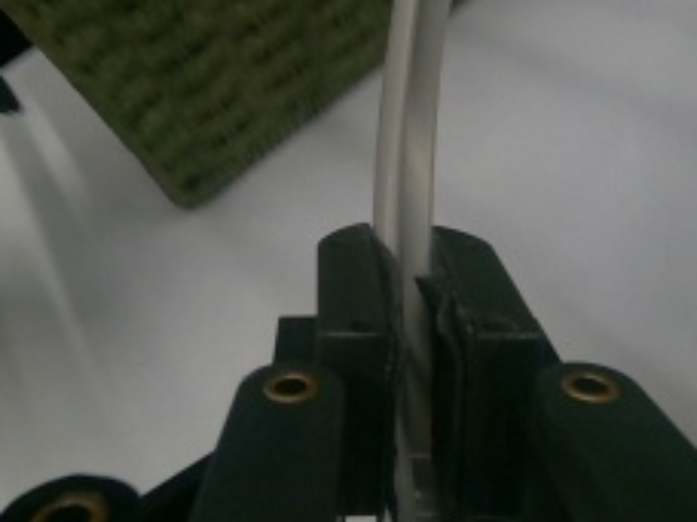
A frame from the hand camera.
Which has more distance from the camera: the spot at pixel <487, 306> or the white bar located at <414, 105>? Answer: The white bar located at <414, 105>.
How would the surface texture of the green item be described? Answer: A bumpy, woven-looking texture.
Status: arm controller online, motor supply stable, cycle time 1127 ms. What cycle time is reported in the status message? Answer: 1127 ms.
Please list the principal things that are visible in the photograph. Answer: A dark gripper, a long pale strip, a green textured object and a white surface are visible.
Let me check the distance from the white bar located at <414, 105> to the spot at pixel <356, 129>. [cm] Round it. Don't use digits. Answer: Fifteen centimetres.
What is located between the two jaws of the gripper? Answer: A long, pale, glossy strip is between the two jaws of the gripper.
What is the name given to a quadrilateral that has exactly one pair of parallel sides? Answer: Such a quadrilateral is called a trapezoid, or a trapezium in British usage.
